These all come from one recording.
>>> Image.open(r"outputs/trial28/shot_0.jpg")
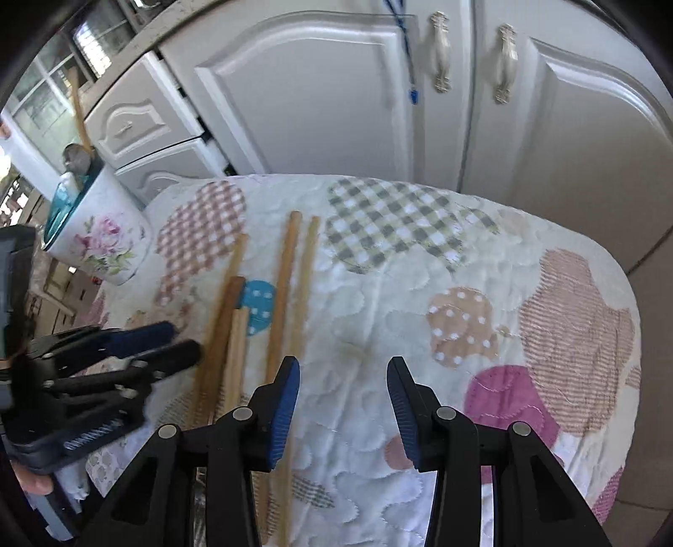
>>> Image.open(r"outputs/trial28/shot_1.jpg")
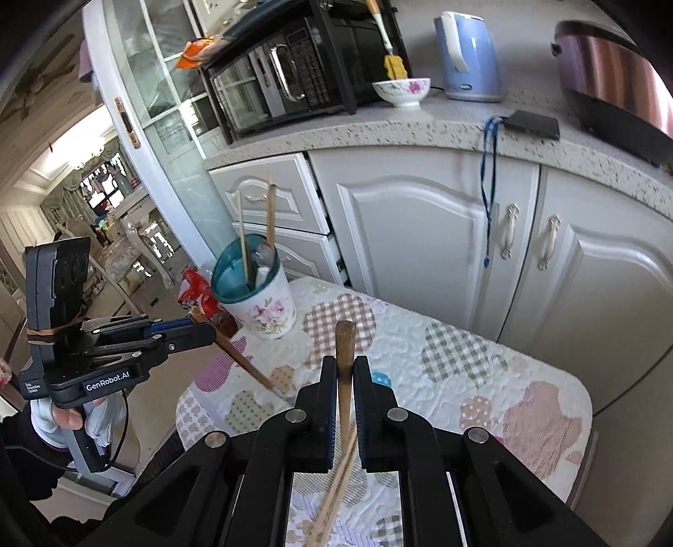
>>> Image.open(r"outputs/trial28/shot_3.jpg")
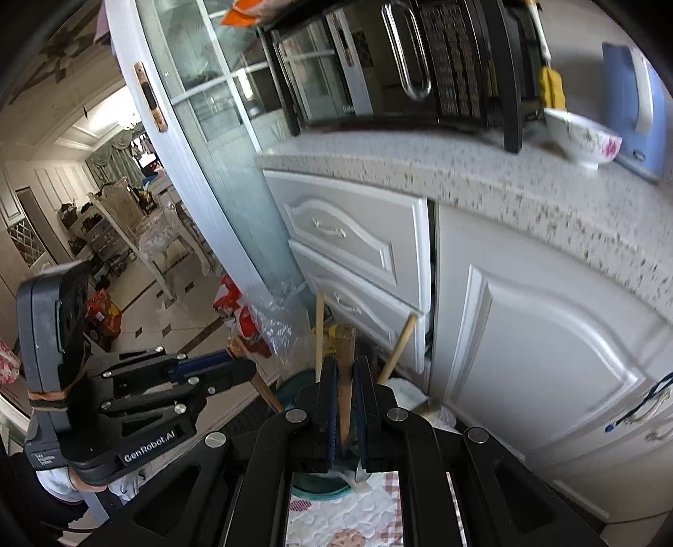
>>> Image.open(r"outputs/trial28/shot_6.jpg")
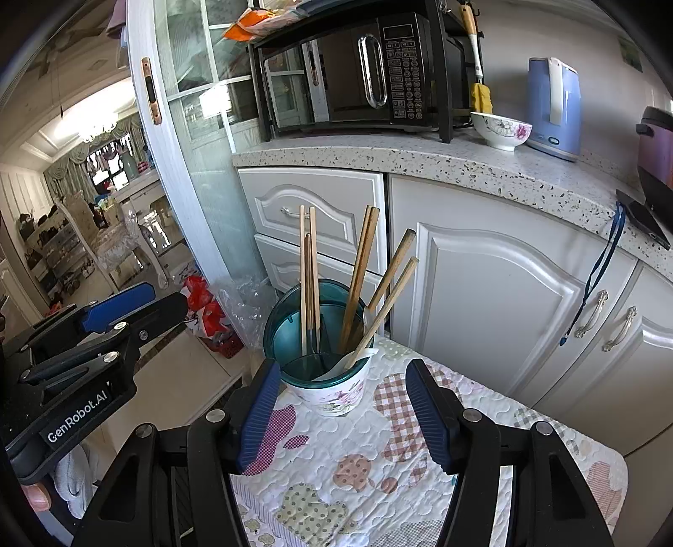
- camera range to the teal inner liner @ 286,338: 12.1 inches.
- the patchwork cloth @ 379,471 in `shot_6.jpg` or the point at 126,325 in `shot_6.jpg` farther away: The patchwork cloth @ 379,471 in `shot_6.jpg`.
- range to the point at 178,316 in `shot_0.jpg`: 7.3 inches.
